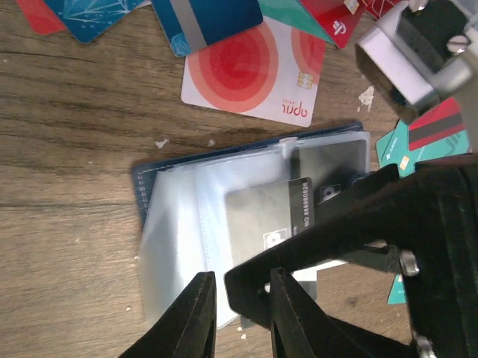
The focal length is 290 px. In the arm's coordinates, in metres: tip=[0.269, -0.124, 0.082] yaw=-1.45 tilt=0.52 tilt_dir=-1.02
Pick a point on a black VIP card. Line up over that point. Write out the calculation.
Black VIP card: pixel (269, 212)
Where the gripper would land: (189, 229)
Gap right in the picture ≈ 0.047 m
Gap up in the picture ≈ 0.000 m
Picture right, in the arm's axes = (cos(yaw), sin(yaw)) = (cos(-1.45), sin(-1.45)) = (0.121, -0.993)
Picture up, in the arm's axes = (-sin(yaw), cos(yaw)) = (0.993, 0.121)
Move = gap right · picture right + gap up · picture up = 0.047 · (0.121, -0.993) + 0.000 · (0.993, 0.121) = (0.006, -0.047) m
New position = tip + move = (0.269, -0.124) + (0.006, -0.047) = (0.275, -0.171) m
Length of the move = √(0.006² + (-0.047)²) = 0.047 m
Already lined up (within 0.02 m)? 0.047 ≥ 0.02, so no
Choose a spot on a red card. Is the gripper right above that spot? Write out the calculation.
Red card: pixel (45, 22)
Where the gripper would land: (189, 229)
Gap right in the picture ≈ -0.050 m
Gap up in the picture ≈ 0.092 m
Picture right, in the arm's axes = (cos(yaw), sin(yaw)) = (cos(-1.45), sin(-1.45)) = (0.121, -0.993)
Picture up, in the arm's axes = (-sin(yaw), cos(yaw)) = (0.993, 0.121)
Move = gap right · picture right + gap up · picture up = -0.050 · (0.121, -0.993) + 0.092 · (0.993, 0.121) = (0.085, 0.061) m
New position = tip + move = (0.269, -0.124) + (0.085, 0.061) = (0.354, -0.063) m
Length of the move = √(0.085² + 0.061²) = 0.105 m
Lined up (within 0.02 m)? 0.105 ≥ 0.02, so no
